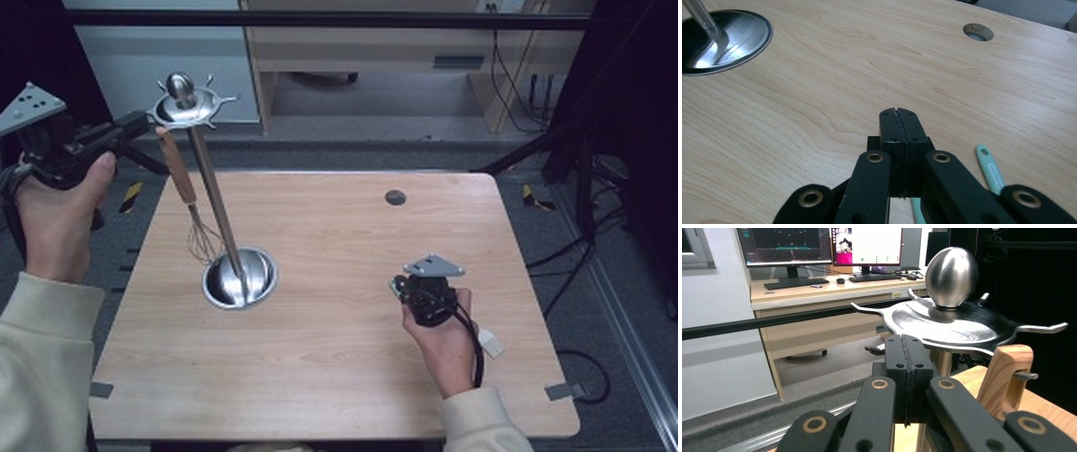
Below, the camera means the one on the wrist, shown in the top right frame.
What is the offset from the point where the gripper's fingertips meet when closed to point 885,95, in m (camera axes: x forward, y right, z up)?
(0.127, -0.001, 0.028)

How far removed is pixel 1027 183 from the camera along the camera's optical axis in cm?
18.7

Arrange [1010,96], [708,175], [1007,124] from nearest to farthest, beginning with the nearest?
[708,175] < [1007,124] < [1010,96]

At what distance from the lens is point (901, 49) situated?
0.954 ft

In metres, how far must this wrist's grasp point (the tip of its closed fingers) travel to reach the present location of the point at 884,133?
0.025

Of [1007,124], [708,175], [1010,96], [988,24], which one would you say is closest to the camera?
[708,175]

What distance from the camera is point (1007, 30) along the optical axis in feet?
1.095

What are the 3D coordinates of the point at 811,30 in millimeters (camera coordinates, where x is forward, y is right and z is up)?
(307, -103, 125)

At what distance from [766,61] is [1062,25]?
6.329ft

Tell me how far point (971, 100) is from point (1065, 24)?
1808mm

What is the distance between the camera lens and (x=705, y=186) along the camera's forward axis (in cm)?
17.1

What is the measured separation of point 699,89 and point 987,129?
12.97 inches

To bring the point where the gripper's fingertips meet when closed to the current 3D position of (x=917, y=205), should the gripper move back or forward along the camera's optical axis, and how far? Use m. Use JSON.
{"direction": "forward", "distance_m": 0.056}

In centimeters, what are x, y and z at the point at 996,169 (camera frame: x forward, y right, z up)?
(18.5, 10.9, -5.2)

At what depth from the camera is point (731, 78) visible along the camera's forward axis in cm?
24.2

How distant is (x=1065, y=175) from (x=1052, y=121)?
0.067m

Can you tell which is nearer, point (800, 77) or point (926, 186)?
point (926, 186)

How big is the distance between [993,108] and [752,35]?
33.3 cm

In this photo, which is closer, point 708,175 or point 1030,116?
point 708,175

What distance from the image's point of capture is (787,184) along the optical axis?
0.575 ft

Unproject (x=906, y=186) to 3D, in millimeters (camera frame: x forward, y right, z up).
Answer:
(82, 11, -30)

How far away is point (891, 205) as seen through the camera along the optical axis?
16.9cm

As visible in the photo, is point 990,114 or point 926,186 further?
point 990,114

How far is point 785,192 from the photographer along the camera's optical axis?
17.1cm

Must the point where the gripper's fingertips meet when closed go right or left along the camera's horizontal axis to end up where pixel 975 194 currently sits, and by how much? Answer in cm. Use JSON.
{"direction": "right", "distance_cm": 1.7}

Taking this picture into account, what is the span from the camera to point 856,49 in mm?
285

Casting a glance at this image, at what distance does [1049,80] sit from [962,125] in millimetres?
157
